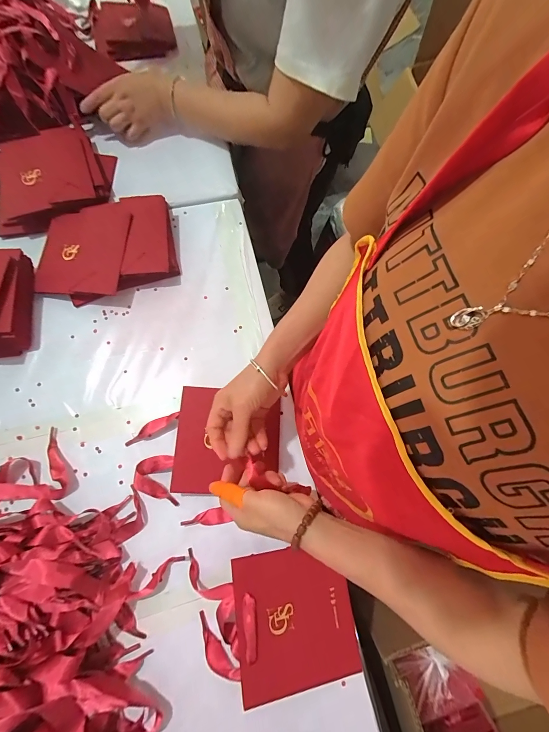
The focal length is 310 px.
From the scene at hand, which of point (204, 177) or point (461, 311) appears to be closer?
point (461, 311)

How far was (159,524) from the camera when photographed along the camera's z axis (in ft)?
1.300

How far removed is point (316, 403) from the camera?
30.4 centimetres

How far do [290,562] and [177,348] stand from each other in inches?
12.89

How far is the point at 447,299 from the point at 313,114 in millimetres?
509

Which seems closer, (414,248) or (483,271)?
(483,271)

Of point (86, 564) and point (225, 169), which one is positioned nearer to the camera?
point (86, 564)

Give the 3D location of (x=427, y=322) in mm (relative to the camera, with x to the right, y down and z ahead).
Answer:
(82, -23, 165)

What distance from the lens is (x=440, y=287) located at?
16.1cm

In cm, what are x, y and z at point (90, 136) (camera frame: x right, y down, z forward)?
(-34.3, -42.8, 57.5)

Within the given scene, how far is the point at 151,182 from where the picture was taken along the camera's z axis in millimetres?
534

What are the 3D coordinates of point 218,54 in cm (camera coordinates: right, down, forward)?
(-9.3, -51.6, 51.0)

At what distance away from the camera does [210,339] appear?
476 millimetres

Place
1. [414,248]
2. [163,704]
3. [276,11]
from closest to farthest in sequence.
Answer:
[414,248]
[163,704]
[276,11]

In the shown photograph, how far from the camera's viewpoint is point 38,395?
1.438ft

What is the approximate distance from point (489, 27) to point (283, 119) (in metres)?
0.423

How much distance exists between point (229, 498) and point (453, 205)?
0.317 meters

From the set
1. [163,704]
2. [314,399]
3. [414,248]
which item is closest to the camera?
[414,248]

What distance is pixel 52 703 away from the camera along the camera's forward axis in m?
0.302

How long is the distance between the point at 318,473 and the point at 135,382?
0.289 meters

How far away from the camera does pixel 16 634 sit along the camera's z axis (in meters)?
0.320

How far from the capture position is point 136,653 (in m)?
0.356

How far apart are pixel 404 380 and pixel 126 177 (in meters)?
0.591
